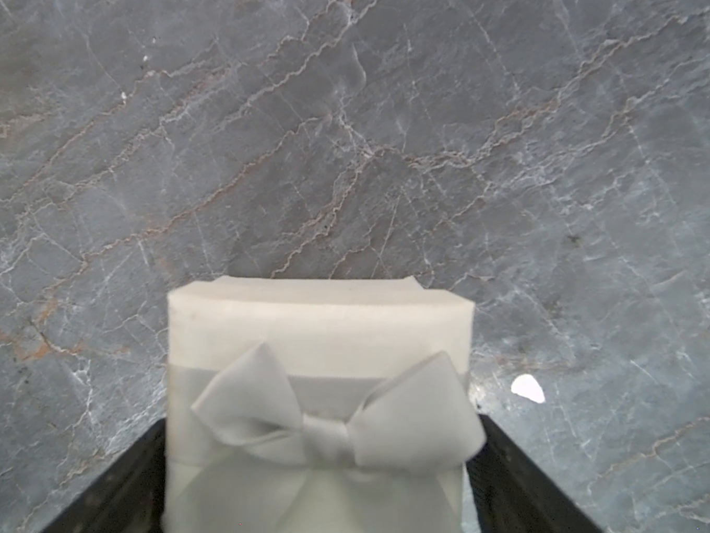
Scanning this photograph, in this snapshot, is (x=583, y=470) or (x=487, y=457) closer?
(x=487, y=457)

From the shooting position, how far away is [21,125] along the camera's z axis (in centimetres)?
12.1

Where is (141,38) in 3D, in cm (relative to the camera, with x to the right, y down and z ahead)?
(-7.9, -7.8, 11.8)

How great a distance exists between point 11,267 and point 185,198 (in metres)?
0.080

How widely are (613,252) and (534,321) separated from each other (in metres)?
0.033

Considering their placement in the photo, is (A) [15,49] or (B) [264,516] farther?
(A) [15,49]

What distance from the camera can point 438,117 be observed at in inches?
4.90

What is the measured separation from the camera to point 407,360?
0.084 m

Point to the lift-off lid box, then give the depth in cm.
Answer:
(318, 327), 8.2 cm

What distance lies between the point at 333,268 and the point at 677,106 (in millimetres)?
123

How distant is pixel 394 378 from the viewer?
8.3cm

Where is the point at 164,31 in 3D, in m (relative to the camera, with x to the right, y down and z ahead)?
(-0.070, -0.080, 0.118)

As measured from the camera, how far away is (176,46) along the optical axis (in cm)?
11.8

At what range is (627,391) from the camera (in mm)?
139

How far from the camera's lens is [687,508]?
0.478 feet

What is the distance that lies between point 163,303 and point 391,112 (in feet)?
0.357

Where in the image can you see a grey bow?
(338, 425)

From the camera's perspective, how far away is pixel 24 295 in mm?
131
